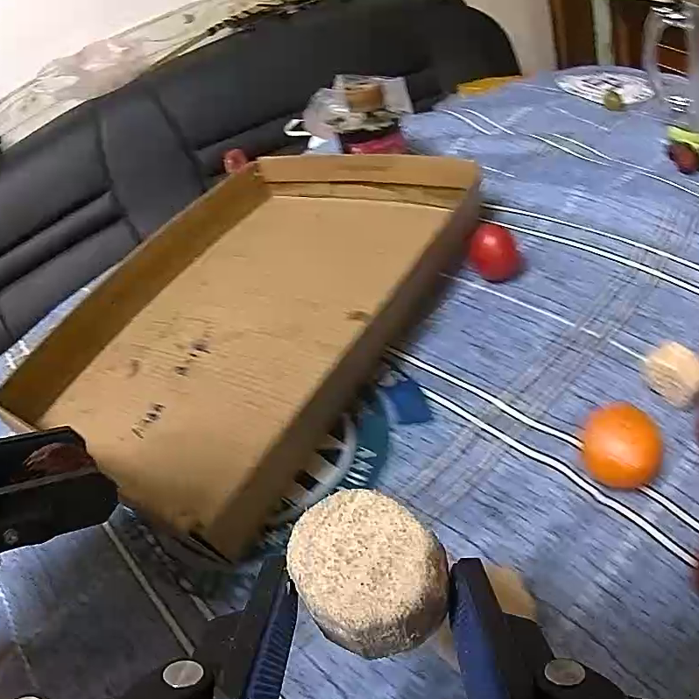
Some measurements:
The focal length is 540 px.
1. If the left and right halves of the photo were swapped, would the date end up in the right half?
yes
2. Suppose the frame were flipped horizontally; would the round beige puffed cake then be leftward of the date?
yes
